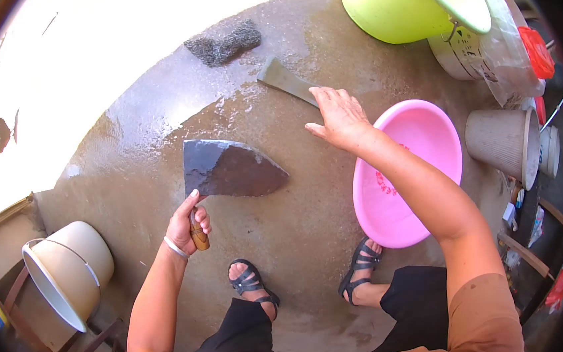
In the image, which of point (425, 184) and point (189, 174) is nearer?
point (425, 184)

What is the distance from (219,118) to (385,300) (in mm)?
574

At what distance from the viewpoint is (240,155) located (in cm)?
42.2

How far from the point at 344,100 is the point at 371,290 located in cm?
48.3

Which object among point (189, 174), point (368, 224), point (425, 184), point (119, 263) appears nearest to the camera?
point (425, 184)

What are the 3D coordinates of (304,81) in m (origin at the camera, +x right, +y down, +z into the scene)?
(0.054, -0.216, 0.428)

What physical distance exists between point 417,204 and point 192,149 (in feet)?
1.350

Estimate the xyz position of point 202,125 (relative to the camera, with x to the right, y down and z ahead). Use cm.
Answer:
(-18.7, -12.2, 45.1)

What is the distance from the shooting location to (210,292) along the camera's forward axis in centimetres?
57.2

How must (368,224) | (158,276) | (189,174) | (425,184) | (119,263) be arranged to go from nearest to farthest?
(425,184)
(158,276)
(189,174)
(368,224)
(119,263)

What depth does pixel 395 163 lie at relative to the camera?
254mm

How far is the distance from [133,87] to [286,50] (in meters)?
0.408

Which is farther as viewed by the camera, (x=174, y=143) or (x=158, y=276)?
(x=174, y=143)

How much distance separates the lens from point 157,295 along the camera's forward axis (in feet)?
0.802

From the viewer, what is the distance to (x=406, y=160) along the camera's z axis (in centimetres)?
24.8

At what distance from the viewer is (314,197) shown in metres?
0.522

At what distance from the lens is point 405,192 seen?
0.254 m

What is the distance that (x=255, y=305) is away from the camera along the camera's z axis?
0.390 meters

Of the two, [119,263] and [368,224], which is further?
[119,263]

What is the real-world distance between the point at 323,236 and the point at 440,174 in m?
0.387

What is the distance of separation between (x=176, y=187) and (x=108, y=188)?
0.260 metres

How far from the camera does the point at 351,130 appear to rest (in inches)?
11.68

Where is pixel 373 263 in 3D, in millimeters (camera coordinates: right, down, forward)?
(289, 270, 544)
